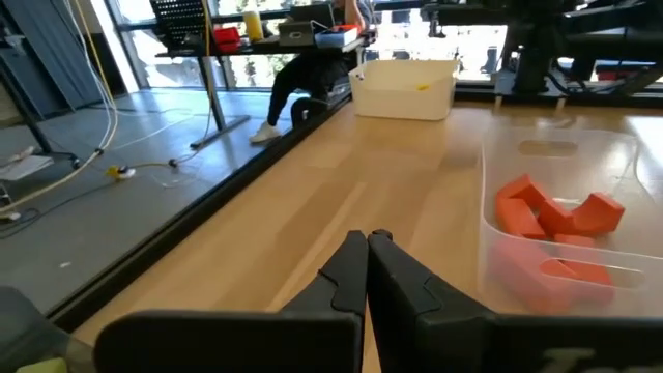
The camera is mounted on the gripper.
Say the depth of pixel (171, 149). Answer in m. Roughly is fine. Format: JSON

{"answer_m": 2.87}

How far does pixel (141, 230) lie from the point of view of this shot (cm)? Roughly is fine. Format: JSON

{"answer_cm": 189}

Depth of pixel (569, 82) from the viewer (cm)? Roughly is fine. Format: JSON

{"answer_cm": 67}

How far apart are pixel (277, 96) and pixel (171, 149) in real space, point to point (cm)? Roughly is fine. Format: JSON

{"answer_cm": 102}

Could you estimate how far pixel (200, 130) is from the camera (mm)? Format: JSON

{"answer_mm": 3258}

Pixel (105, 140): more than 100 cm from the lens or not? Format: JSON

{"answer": true}

